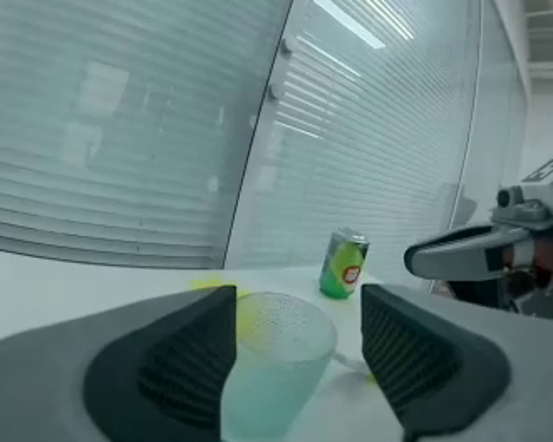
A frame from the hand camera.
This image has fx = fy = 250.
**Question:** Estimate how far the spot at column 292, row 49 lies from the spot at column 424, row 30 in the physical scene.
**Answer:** Around 62.2 centimetres.

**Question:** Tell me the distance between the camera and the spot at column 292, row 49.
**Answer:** Around 39.4 centimetres.

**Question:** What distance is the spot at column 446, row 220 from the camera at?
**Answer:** Around 108.4 centimetres.

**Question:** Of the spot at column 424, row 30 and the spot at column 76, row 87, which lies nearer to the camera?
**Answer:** The spot at column 76, row 87.

